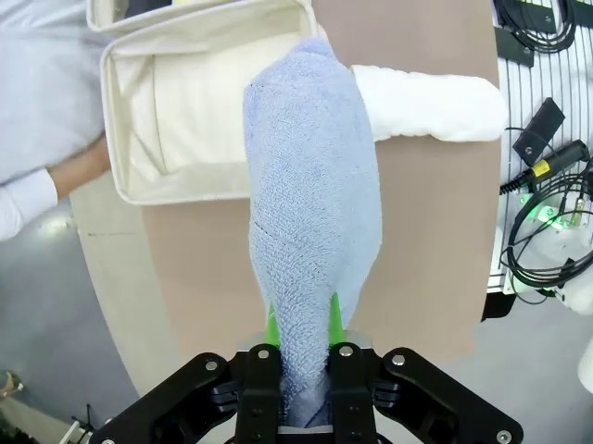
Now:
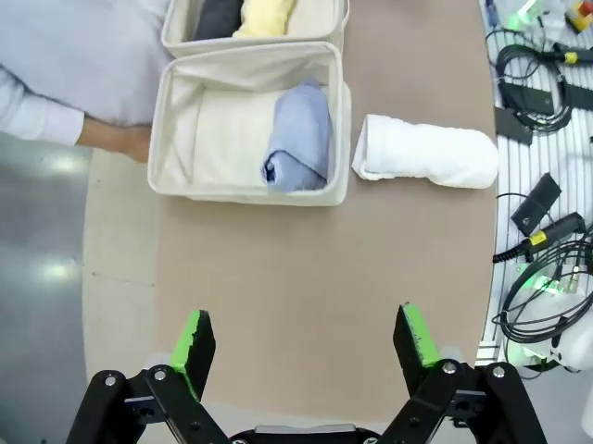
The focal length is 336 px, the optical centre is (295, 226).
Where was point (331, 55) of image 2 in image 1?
[297, 7]
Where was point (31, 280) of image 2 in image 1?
[31, 257]
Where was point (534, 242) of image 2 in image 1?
[537, 173]
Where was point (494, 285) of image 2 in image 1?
[499, 213]
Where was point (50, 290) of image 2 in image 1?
[52, 261]
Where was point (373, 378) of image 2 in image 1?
[384, 330]
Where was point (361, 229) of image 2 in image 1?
hidden
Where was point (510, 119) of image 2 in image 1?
[508, 40]
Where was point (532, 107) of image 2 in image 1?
[532, 26]
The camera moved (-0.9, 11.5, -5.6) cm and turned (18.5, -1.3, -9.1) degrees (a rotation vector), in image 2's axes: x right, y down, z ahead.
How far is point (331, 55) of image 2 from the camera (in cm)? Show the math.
Match in image 1: (297, 7)
Lens distortion: too large to triangulate
Depth: about 42.5 cm
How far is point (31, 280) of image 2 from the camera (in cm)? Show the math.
Match in image 1: (31, 257)
Lens distortion: too large to triangulate
Depth: about 171.2 cm
